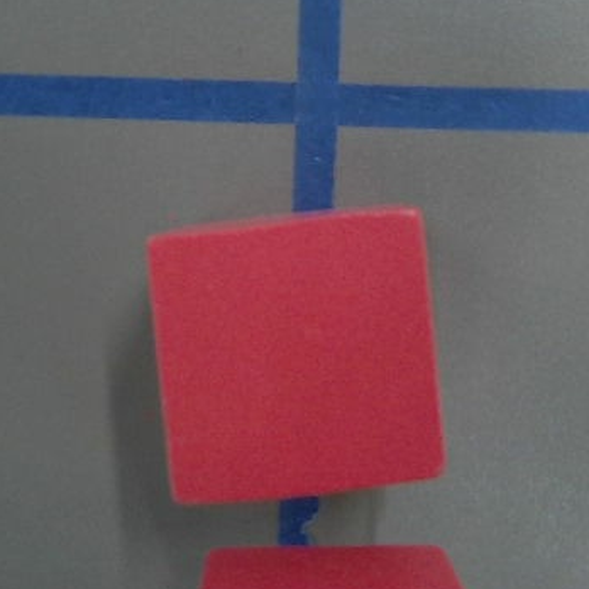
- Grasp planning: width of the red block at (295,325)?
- roughly 4.9cm
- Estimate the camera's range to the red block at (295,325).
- roughly 14.1cm
